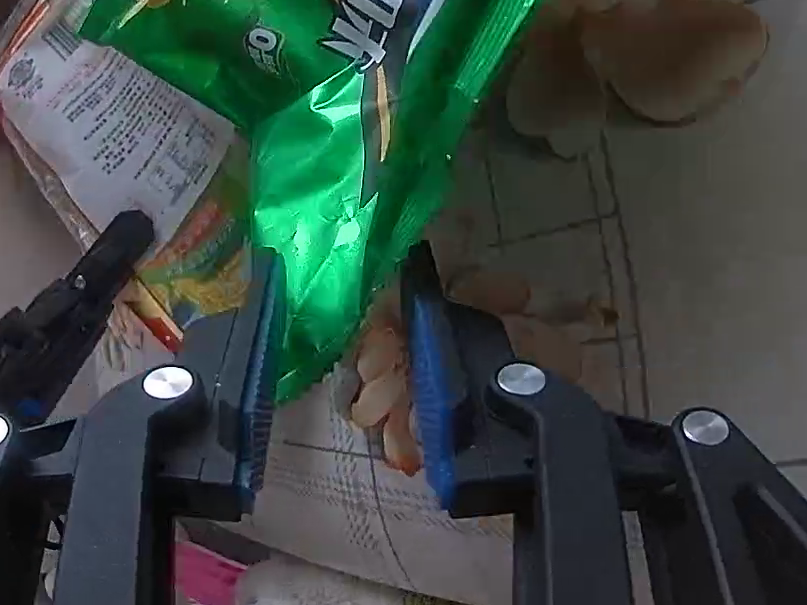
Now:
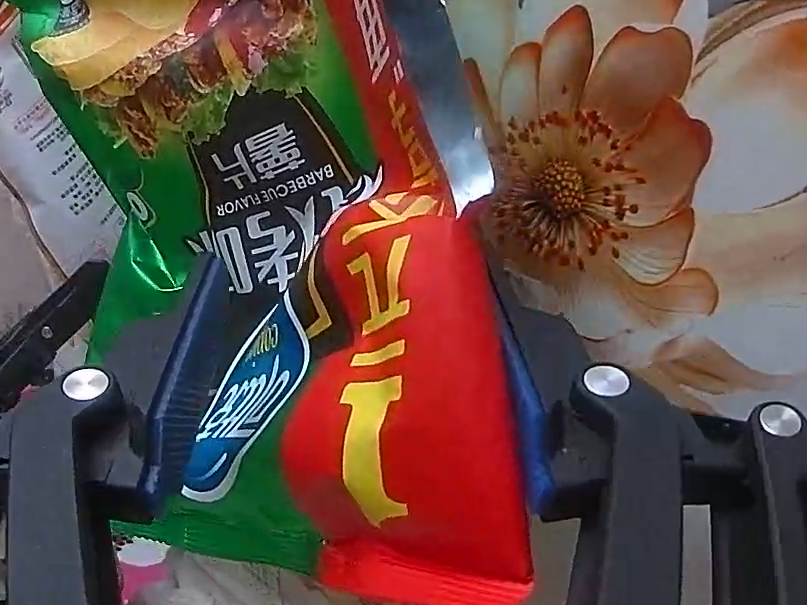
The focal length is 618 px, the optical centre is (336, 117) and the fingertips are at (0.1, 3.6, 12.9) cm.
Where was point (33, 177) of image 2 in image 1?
[66, 147]
